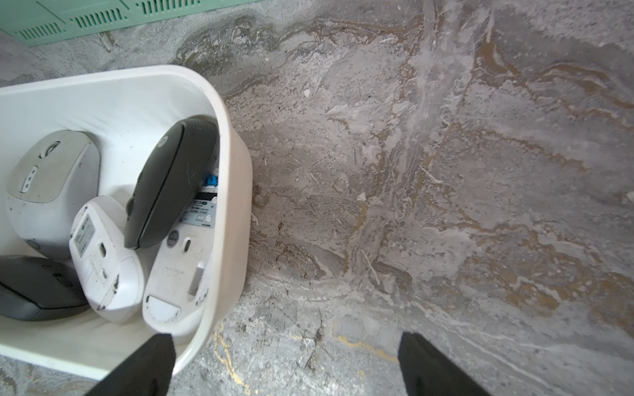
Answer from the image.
**Please identify which of the belly-up white mouse at [182, 278] and the spot at [18, 371] is nearest the camera.**
the belly-up white mouse at [182, 278]

**Need depth of the low black mouse at [19, 288] from the camera.**
about 14.6 centimetres

**Give the 3D distance separating the spot at [405, 250] and the pale grey mouse at [49, 184].**
about 27.7 centimetres

